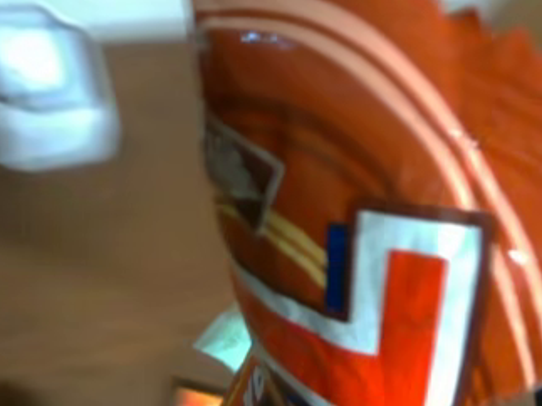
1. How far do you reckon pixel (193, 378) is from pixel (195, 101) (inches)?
roughly 12.2 inches
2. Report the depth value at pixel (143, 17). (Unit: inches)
24.7 inches.
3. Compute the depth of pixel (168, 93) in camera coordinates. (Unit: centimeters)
About 63.6 centimeters from the camera.
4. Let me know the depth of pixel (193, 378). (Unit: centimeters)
That's 50.2 centimeters.
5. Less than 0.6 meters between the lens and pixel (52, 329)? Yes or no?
yes
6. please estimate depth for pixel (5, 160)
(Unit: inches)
Depth: 20.6 inches.
